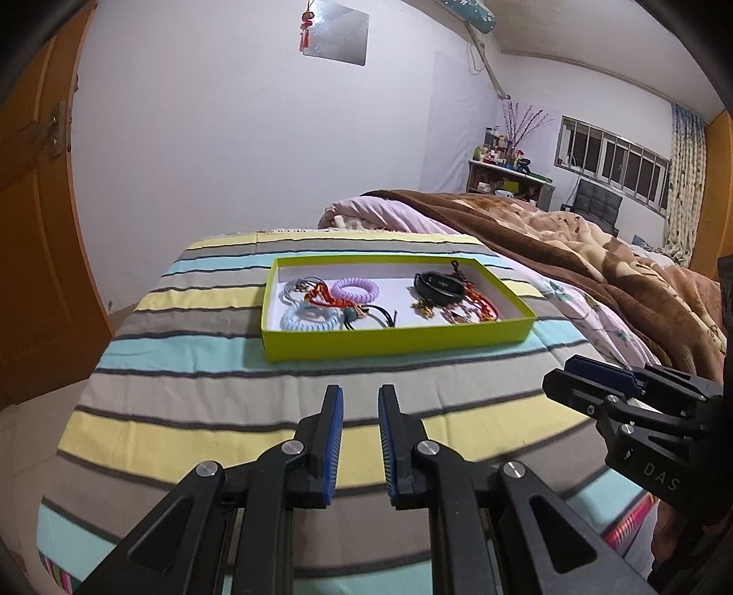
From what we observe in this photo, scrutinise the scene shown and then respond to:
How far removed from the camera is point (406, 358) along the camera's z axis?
0.253m

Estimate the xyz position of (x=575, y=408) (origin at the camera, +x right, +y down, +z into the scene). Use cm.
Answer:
(11.7, 4.9, 11.7)

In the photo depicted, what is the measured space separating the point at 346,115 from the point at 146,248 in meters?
1.217

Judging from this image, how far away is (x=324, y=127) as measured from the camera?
1.208 m

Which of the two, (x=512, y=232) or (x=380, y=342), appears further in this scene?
(x=512, y=232)

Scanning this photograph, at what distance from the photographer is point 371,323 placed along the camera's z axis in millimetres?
287

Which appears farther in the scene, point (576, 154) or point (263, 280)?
point (576, 154)

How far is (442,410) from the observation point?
0.681 ft

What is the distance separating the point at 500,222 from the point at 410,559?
0.934 metres

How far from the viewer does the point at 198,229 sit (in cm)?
108.8

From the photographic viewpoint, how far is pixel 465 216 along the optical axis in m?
0.744

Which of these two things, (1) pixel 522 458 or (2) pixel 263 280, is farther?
(2) pixel 263 280

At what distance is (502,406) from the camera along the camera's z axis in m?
0.212

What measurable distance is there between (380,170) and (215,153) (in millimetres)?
1007

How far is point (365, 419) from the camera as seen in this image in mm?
197

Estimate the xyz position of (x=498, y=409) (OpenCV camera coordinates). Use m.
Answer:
(0.113, 0.075, 0.208)

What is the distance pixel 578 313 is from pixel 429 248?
0.356 m

